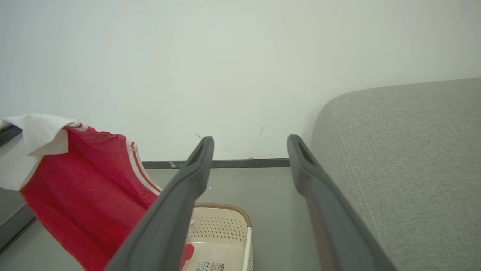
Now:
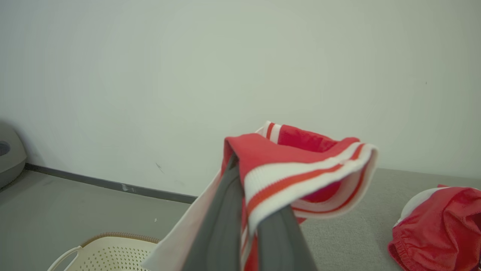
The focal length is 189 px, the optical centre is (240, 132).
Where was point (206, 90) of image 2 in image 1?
[231, 35]
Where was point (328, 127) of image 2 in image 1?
[393, 40]
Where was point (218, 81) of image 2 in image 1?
[244, 18]
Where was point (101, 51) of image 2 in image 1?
[108, 25]
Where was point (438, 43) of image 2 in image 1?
out of view
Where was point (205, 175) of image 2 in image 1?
[249, 135]
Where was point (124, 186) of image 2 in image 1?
[171, 163]
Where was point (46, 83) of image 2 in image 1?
[69, 80]
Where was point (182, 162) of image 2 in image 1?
[222, 127]
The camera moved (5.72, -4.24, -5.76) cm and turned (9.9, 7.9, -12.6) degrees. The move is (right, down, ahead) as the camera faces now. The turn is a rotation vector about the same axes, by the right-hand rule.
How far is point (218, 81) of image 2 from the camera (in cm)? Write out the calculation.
Same point in image 1: (244, 18)
Lens distortion: small
Without the rotation = (244, 18) rotated by (-9.9, -7.9, 12.6) degrees = (238, 59)
Shift in y = 59 - 81 = -22 px
Pixels from centre = 59 - 132 = -73 px
Depth = (focal length × move down - pixels from centre × move ahead) / shift = (189 × (-4.24) - (-73) × (-5.76)) / (-22) = (-801.36 - 420.48) / (-22) = -1221.84 / (-22) = 55.5 cm
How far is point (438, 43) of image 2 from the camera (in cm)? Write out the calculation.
Same point in image 1: out of view, so can't triangulate
Depth by eye ≈ 39.1 cm
